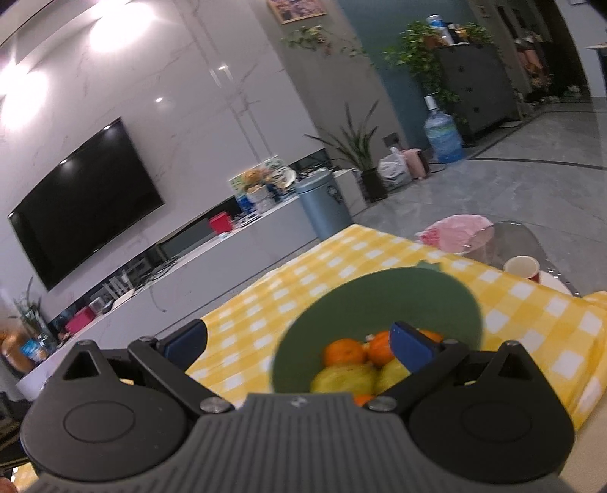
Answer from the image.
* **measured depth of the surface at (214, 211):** 189.8cm
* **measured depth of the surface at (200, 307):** 172.5cm
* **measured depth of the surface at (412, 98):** 208.2cm
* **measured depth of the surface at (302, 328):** 29.5cm
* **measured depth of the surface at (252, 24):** 158.2cm
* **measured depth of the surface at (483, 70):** 190.0cm
